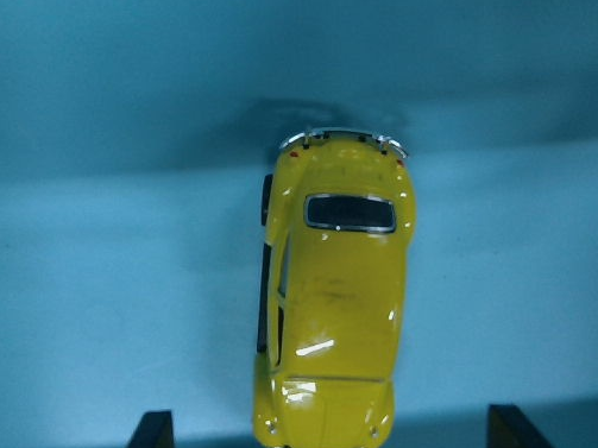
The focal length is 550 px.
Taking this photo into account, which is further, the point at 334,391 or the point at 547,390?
the point at 547,390

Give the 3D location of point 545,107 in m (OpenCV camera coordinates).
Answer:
(0.083, -0.039, 0.186)

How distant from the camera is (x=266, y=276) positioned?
17.4 cm

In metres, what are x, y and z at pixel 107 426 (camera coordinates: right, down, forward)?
(-0.069, 0.072, 0.196)

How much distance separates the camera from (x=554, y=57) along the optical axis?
0.183 meters

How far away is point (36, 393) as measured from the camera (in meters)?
0.192

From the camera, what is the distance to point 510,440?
0.133 meters

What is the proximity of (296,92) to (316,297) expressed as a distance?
0.070 metres

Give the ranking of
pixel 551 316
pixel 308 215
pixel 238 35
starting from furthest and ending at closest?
pixel 551 316
pixel 238 35
pixel 308 215

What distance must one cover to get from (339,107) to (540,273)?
9.3cm

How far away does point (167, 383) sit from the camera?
0.195m

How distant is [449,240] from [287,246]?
6.7 centimetres

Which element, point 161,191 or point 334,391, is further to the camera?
point 161,191

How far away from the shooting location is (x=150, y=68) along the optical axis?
17.6 cm

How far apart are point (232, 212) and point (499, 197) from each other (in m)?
0.092

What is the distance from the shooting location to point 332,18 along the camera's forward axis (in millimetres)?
177

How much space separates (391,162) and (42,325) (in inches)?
5.13

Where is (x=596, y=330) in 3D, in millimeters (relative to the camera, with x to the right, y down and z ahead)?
(109, 39, 203)

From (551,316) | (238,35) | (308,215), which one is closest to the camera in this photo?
(308,215)

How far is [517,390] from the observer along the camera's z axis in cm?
20.5

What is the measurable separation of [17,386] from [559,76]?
215 mm

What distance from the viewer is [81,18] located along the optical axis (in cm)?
17.2

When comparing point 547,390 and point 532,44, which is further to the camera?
point 547,390
